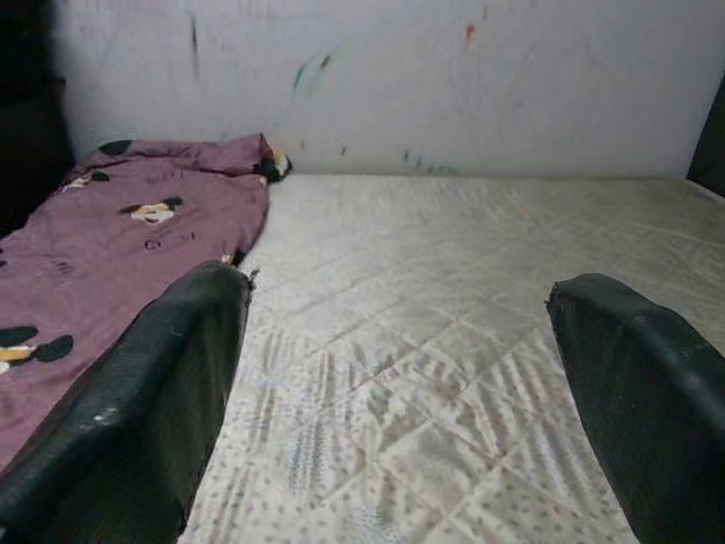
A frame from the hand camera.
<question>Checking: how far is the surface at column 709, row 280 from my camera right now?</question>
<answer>Estimated at 87.0 centimeters.</answer>
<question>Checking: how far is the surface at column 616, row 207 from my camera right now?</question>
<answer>Estimated at 117.9 centimeters.</answer>
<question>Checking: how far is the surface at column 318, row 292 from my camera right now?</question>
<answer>Estimated at 79.7 centimeters.</answer>
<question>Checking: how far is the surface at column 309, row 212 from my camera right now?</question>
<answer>Estimated at 110.2 centimeters.</answer>
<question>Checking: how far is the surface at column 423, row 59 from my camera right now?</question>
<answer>Estimated at 123.6 centimeters.</answer>
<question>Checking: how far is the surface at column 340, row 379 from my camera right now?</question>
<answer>Estimated at 61.4 centimeters.</answer>
